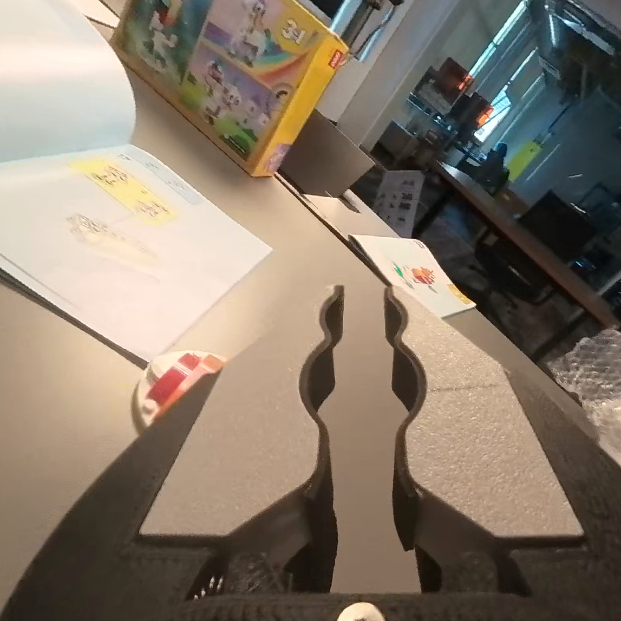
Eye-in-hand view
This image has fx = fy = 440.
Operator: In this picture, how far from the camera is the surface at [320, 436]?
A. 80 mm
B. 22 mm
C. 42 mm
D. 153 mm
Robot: A. 80 mm
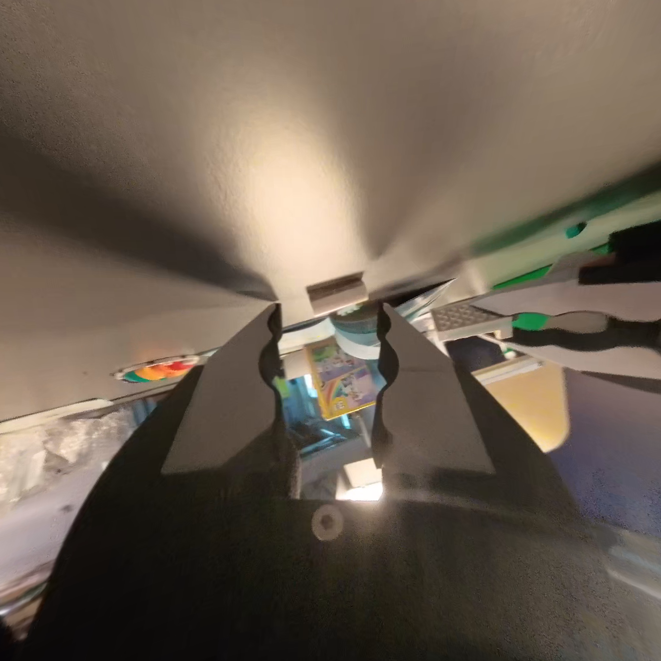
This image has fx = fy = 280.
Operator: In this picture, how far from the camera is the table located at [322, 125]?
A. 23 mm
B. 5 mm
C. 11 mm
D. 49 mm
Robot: D. 49 mm
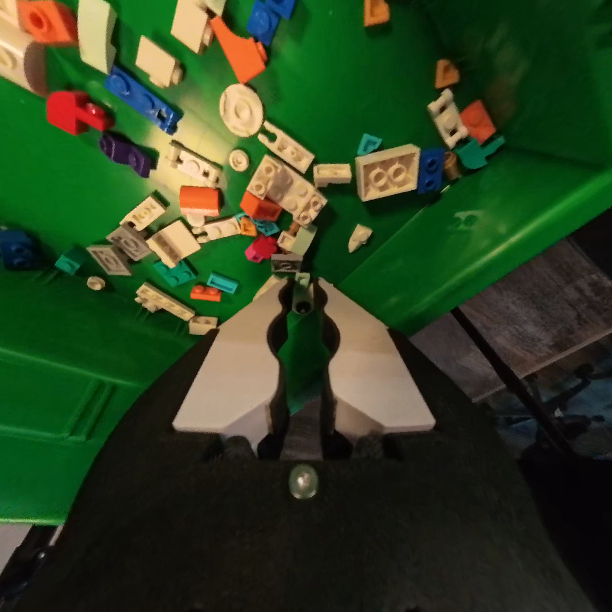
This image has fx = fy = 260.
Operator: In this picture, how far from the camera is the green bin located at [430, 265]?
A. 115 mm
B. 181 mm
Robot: A. 115 mm
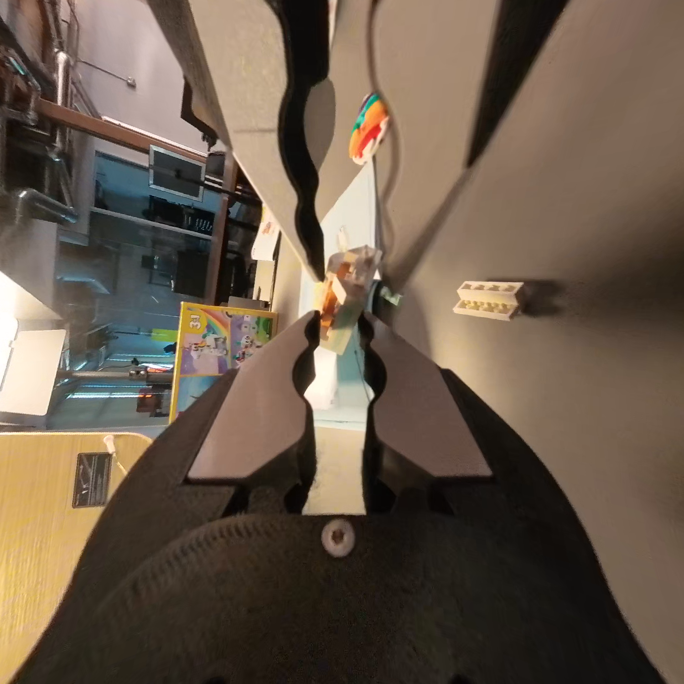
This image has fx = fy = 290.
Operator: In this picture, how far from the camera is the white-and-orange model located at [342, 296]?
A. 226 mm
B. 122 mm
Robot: B. 122 mm
